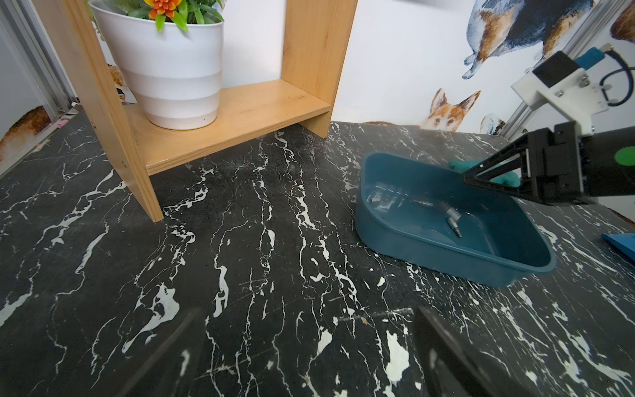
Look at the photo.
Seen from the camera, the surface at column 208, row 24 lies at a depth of 23.3 centimeters.
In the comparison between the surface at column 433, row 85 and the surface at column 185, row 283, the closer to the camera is the surface at column 185, row 283.
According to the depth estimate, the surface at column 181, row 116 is 27.9 centimeters from the camera.
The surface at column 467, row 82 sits 61.3 centimeters from the camera.
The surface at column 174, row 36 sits 21.7 centimeters from the camera.
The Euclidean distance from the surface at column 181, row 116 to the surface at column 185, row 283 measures 18.7 centimeters.
